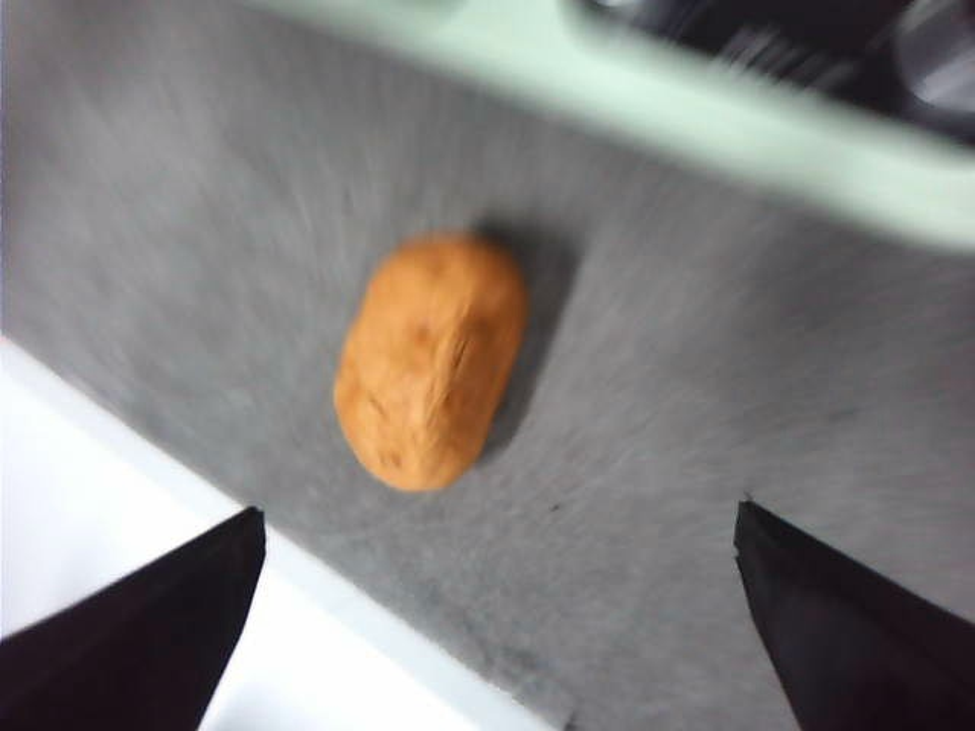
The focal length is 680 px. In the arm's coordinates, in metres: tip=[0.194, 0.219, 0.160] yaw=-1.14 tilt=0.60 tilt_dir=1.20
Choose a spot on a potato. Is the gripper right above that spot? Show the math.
Potato: at (437, 328)
Going straight down, the gripper lands at: (659, 463)
Error right in the image ≈ -0.061 m
Error up in the image ≈ 0.045 m
Image right, in the arm's axes = (cos(yaw), sin(yaw)) = (cos(-1.14), sin(-1.14)) = (0.418, -0.909)
Image up, in the arm's axes = (-sin(yaw), cos(yaw)) = (0.909, 0.418)
Move = error right · image right + error up · image up = -0.061 · (0.418, -0.909) + 0.045 · (0.909, 0.418) = (0.015, 0.074) m
Target = tip + move = (0.194, 0.219) + (0.015, 0.074) = (0.209, 0.293) m
Distance to move = √(0.015² + 0.074²) = 0.076 m
Lined up (within 0.02 m)? 0.076 ≥ 0.02, so no
